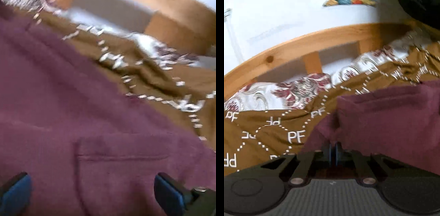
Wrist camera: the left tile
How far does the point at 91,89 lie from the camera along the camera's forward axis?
0.225m

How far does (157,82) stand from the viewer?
287mm

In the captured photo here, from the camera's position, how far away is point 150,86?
0.292 metres

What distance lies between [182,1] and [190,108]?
0.233 metres

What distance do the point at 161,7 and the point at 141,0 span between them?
38 mm

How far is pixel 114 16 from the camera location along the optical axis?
463 millimetres

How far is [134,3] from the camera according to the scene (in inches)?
17.44

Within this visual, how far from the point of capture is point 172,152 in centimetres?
18.9

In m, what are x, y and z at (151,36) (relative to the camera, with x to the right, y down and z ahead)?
(0.079, -0.129, 0.448)

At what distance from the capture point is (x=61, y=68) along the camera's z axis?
0.784 feet

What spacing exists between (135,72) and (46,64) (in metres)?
0.109

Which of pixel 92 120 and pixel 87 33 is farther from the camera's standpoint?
pixel 87 33

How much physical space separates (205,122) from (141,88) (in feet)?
0.262

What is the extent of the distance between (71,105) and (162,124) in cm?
7.9

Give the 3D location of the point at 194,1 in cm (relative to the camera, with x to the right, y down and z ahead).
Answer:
(15.4, -18.7, 40.7)

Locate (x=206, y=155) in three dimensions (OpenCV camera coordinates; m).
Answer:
(0.076, 0.036, 0.184)

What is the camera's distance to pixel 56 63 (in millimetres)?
242

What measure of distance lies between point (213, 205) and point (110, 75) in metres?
0.228

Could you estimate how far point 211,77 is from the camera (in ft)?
0.962
